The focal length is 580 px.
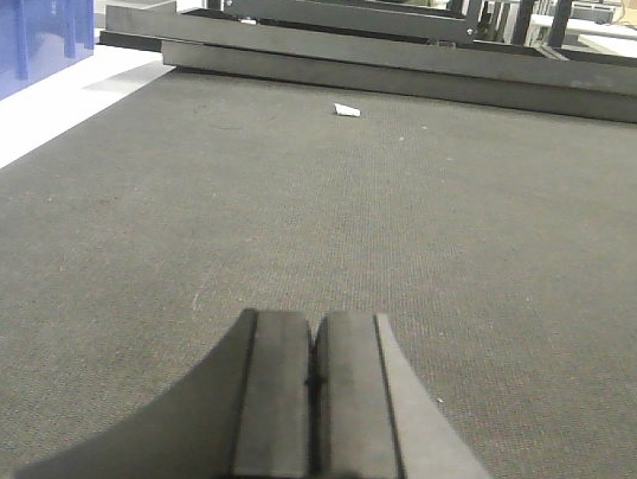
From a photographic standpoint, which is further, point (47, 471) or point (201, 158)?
point (201, 158)

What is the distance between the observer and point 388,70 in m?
0.928

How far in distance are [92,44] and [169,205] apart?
0.684 meters

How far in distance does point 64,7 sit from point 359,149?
56.1cm

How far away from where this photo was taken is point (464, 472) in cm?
7.4

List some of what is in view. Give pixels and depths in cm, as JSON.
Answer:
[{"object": "blue crate", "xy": [6, 29], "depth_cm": 76.5}, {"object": "white scrap", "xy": [347, 110], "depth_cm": 80.8}]

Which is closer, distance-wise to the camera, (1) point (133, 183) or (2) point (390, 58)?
(1) point (133, 183)

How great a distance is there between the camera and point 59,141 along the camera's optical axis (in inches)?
24.41

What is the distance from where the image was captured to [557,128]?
0.850 metres

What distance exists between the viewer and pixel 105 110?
2.423 ft

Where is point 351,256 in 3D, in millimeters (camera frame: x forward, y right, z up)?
(447, 25, -13)

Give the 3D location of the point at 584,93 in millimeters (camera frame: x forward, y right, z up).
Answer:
(913, 411, 227)

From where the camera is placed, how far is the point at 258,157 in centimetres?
62.9

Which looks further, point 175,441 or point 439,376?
point 439,376

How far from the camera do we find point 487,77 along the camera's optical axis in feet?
3.001

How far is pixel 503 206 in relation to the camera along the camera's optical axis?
570 millimetres

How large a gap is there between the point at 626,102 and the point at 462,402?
2.560ft

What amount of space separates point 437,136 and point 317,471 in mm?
716
